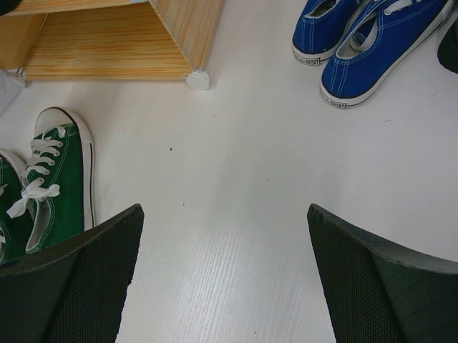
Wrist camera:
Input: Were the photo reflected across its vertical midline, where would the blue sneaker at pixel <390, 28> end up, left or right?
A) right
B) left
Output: B
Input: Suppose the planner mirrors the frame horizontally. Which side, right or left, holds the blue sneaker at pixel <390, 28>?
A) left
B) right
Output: A
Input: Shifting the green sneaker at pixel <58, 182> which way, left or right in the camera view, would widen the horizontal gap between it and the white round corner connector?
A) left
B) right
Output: A
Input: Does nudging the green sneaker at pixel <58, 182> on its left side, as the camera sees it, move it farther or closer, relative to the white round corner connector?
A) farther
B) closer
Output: B
